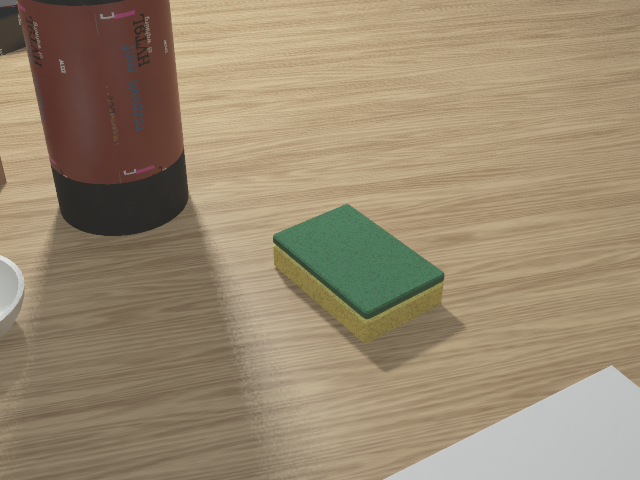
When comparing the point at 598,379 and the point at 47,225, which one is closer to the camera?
the point at 598,379

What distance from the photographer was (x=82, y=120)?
51.0 cm

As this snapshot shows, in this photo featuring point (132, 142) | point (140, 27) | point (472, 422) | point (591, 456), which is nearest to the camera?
point (591, 456)

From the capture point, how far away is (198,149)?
65.1 centimetres

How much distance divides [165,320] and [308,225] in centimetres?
10.5

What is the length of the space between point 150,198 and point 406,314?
0.608ft

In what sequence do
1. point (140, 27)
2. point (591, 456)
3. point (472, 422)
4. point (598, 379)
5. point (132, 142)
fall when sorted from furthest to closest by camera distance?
point (132, 142)
point (140, 27)
point (472, 422)
point (598, 379)
point (591, 456)

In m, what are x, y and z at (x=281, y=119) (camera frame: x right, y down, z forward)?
(-0.031, -0.097, 0.691)

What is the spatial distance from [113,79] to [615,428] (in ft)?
1.085

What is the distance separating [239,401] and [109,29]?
0.219 m

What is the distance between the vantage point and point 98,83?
496 millimetres

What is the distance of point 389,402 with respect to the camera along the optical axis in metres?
0.442

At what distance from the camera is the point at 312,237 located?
51.8 cm

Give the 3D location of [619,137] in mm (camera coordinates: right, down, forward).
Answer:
(234, -80, 671)

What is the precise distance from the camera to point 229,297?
51.0 cm

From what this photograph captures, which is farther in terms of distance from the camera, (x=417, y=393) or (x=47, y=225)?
(x=47, y=225)

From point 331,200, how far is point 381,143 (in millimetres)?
90

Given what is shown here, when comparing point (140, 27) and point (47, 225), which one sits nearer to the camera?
point (140, 27)

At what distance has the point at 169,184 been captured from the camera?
56.0 centimetres

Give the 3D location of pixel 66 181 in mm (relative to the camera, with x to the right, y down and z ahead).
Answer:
(-161, -37, 545)

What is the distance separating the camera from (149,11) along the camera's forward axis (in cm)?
49.1

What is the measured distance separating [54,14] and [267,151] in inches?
8.44

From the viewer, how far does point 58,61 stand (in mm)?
490
